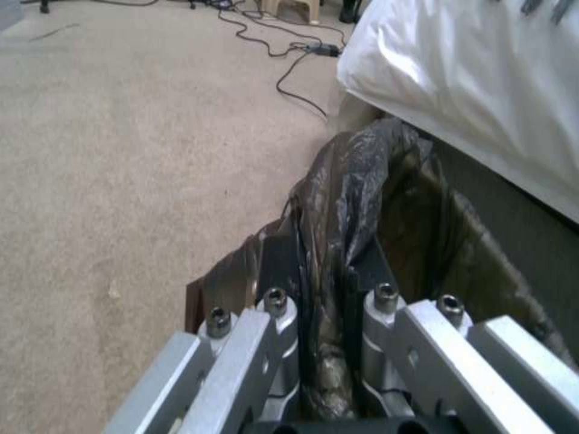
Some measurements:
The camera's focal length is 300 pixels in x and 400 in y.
Q1. What's the spatial distance between point (441, 57) and point (501, 150)? Report lengths in centimetres.
A1. 16.6 centimetres

Q2. From where this photo was taken, how far away is point (153, 89)? Report lengths in centimetres.
A2. 97.0 centimetres

Q3. Camera-to-point (277, 96) range? Report lengths in centimetres.
A3. 111.3 centimetres

Q4. Can you tell how far point (441, 57) is from the camera? Report lengths in centimetres.
A4. 55.1 centimetres

Q5. How much distance separates the camera from point (501, 150)? Report lengths in centimetres.
A5. 51.3 centimetres

Q6. I'd like to know how much farther point (104, 158) is than point (390, 46) from where the camera is. Report lengths in centimetres.
A6. 10.3 centimetres

Q7. What depth would a depth sensor at the camera report for point (70, 51)? Report lengths in centimetres.
A7. 104.4 centimetres

